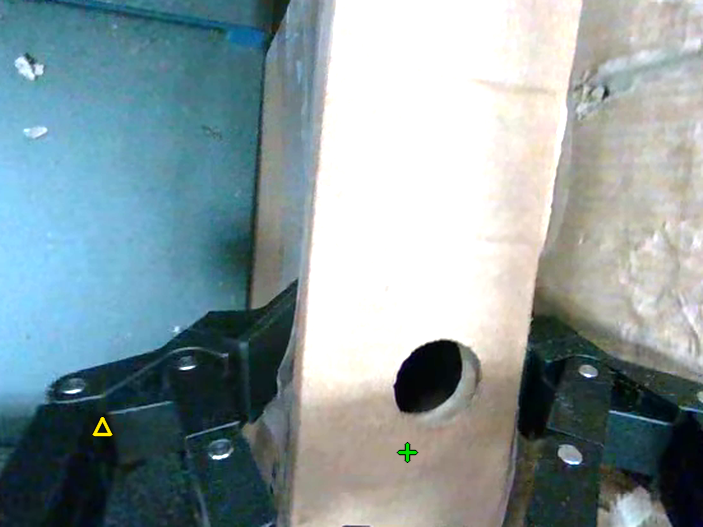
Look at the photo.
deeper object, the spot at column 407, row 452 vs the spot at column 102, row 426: the spot at column 407, row 452
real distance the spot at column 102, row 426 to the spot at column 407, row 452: 62 mm
